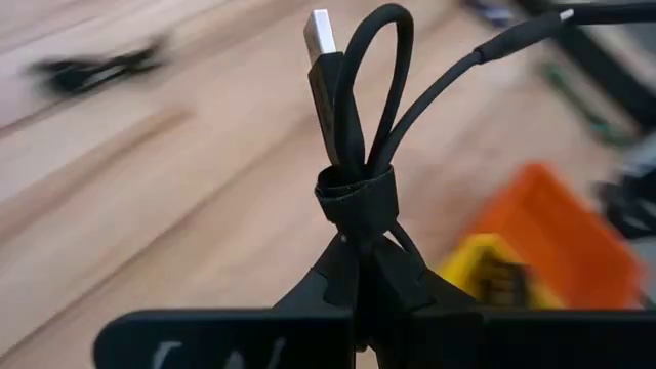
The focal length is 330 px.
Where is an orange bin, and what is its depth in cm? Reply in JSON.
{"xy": [561, 239], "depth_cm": 37.2}
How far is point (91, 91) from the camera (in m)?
0.292
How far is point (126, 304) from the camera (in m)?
0.251
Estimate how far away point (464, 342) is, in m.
0.040
